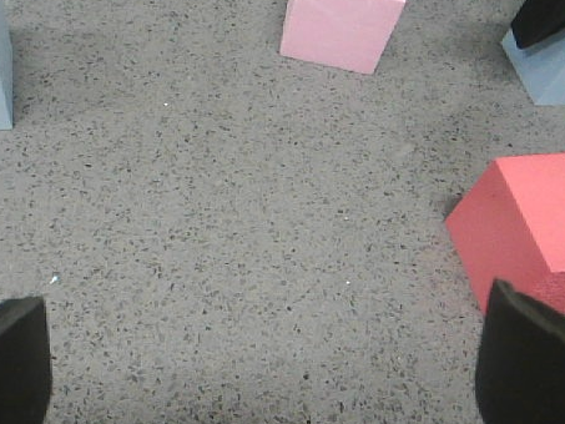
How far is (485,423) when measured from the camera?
100mm

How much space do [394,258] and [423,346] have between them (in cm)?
4.8

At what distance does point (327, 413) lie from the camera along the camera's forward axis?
0.275m

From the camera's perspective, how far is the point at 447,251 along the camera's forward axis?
0.334 meters

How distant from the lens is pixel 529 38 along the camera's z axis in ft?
1.259

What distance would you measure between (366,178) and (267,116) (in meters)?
0.069

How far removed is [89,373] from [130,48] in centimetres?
20.0

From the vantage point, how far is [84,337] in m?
0.271

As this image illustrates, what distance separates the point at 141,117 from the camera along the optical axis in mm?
342

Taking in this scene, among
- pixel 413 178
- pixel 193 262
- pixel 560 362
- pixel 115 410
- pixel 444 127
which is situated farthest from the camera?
pixel 444 127

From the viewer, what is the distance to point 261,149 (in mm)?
347

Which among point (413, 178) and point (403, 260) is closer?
point (403, 260)

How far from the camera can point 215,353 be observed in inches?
10.98

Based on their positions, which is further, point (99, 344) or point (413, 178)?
point (413, 178)

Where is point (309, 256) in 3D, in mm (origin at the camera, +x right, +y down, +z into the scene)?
(14, 23, 316)

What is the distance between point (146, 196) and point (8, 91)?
91 millimetres

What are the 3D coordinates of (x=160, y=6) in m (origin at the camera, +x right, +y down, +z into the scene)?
(-0.079, -0.133, 0.393)

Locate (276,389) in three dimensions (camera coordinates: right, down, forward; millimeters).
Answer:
(-3, 79, 276)

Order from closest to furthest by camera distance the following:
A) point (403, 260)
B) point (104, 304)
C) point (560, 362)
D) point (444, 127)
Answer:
point (560, 362)
point (104, 304)
point (403, 260)
point (444, 127)

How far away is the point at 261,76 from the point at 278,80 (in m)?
0.011

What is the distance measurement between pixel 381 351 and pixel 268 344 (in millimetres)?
54

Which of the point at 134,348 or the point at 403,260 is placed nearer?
the point at 134,348

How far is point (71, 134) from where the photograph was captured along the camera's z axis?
32.7 centimetres
